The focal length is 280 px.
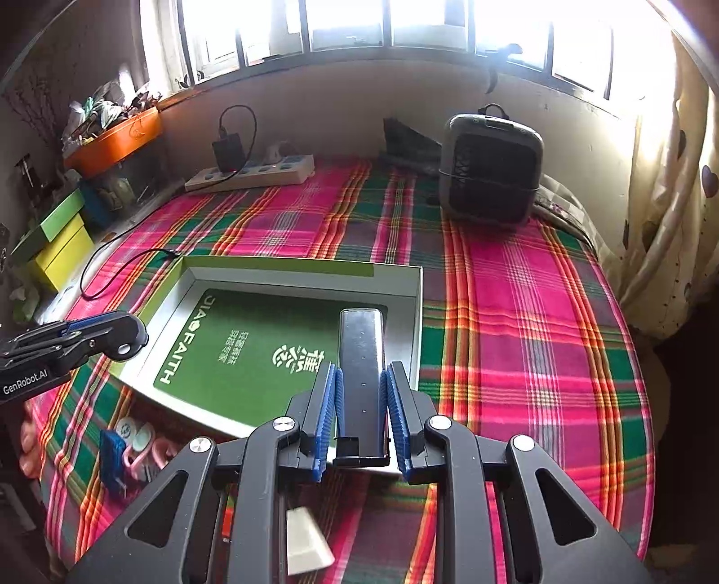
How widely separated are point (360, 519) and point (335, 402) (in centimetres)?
9.1

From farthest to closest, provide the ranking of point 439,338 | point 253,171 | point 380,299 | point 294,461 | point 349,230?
point 253,171 > point 349,230 > point 380,299 > point 439,338 > point 294,461

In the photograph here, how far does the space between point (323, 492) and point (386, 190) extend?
0.370 m

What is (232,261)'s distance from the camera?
0.242 meters

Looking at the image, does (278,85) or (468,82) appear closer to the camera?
(468,82)

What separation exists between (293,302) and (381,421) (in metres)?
0.154

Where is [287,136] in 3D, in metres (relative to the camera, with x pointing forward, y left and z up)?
(0.450, 0.134, 0.315)

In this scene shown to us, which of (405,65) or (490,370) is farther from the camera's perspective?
(405,65)

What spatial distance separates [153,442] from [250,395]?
0.293ft

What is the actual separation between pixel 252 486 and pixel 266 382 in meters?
0.148

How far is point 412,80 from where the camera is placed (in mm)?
337

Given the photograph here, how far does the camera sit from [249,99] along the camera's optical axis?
0.398 m

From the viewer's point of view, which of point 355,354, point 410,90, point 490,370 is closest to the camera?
point 355,354

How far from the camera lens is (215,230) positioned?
1.108 feet

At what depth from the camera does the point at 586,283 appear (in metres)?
0.239

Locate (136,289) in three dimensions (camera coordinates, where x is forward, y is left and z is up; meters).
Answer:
(0.276, 0.289, 0.016)

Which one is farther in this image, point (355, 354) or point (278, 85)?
point (278, 85)

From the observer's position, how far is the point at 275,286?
0.827ft

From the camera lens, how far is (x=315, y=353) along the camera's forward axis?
0.205 metres

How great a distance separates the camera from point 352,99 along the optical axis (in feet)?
1.252

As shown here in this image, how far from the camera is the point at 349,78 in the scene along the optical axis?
1.159 ft

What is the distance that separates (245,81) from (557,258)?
0.596 metres

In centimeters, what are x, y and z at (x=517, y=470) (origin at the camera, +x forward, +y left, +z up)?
(5.1, -4.0, -4.2)
